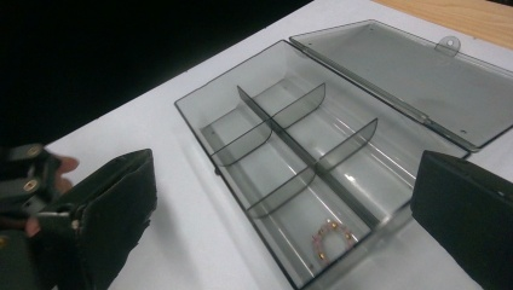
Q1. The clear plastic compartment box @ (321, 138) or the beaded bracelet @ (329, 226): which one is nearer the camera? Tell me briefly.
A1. The beaded bracelet, it seems.

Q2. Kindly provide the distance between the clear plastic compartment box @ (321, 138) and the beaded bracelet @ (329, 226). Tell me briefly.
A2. Straight line: 78mm.

